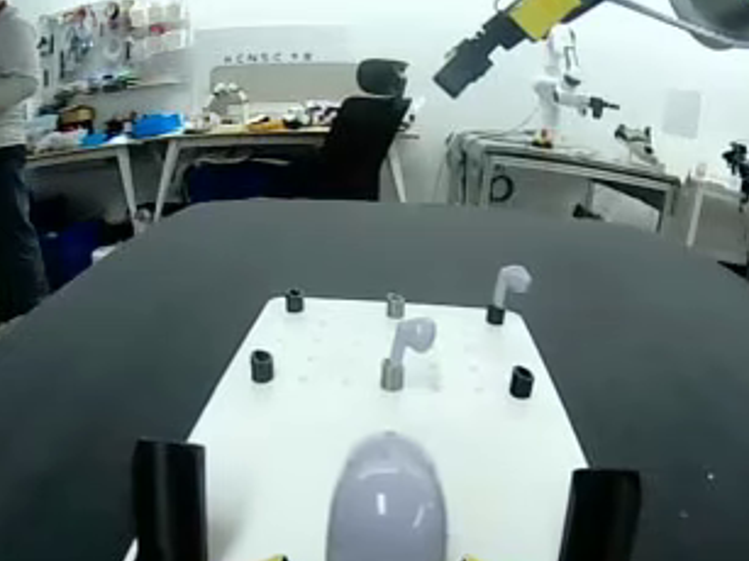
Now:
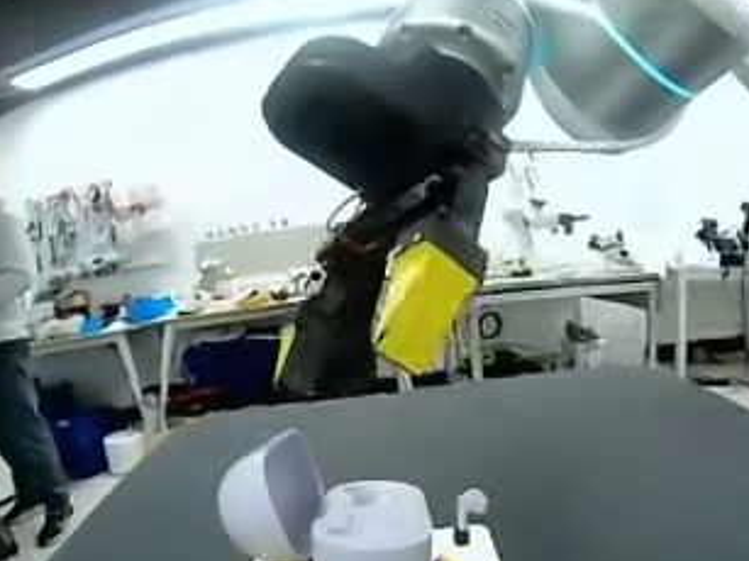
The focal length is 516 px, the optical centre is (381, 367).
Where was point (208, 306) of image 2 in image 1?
[216, 127]
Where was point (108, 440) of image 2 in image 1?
[96, 253]
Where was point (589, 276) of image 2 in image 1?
[609, 162]
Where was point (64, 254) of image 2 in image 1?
[74, 69]
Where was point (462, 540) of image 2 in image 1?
[496, 320]
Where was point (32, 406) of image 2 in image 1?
[23, 214]
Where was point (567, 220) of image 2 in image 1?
[597, 105]
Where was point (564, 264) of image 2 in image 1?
[586, 145]
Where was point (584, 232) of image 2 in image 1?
[612, 120]
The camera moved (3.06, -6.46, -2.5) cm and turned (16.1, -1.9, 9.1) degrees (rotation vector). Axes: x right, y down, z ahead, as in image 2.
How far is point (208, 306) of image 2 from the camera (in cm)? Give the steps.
Match in image 1: (216, 127)
Lens distortion: too large to triangulate
Estimated depth ≈ 276.0 cm
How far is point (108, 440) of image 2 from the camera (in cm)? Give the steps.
Match in image 1: (96, 253)
Lens distortion: too large to triangulate
Estimated depth ≈ 244.1 cm
